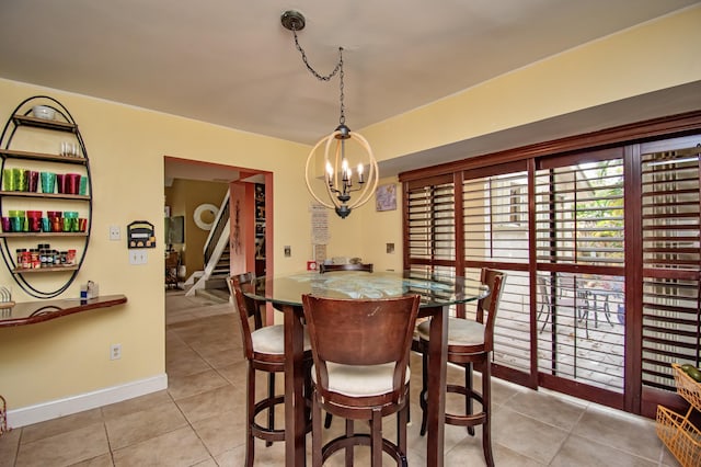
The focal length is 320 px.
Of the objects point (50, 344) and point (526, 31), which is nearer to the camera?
point (526, 31)

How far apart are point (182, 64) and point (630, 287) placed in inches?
133

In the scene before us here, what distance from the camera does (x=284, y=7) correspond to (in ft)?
5.10

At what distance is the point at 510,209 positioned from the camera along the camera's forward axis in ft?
9.15

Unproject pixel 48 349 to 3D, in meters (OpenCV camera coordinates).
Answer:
(-2.23, 0.86, 2.33)

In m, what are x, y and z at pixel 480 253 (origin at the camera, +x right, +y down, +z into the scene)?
(1.25, 0.20, 3.04)

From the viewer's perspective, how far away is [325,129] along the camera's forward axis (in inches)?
129

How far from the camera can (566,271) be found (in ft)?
8.16

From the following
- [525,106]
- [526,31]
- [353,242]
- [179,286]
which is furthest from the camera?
[179,286]

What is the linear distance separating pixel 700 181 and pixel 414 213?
2.21 meters

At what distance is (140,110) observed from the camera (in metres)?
2.71

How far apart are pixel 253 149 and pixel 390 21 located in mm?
2143

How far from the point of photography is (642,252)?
2137mm

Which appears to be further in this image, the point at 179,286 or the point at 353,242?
the point at 179,286

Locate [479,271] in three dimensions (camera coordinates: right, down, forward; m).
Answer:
(1.25, 0.37, 3.06)

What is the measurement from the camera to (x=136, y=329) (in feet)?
8.79

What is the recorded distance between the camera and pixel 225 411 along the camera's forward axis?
2.37 meters

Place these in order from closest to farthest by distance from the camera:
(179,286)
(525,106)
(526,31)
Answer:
(526,31) < (525,106) < (179,286)

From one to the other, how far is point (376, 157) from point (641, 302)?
7.70ft

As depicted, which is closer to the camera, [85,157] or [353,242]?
[85,157]

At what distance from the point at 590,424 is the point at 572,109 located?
2.06 m

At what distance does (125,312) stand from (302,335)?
198 cm

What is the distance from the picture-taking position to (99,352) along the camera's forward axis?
98.9 inches
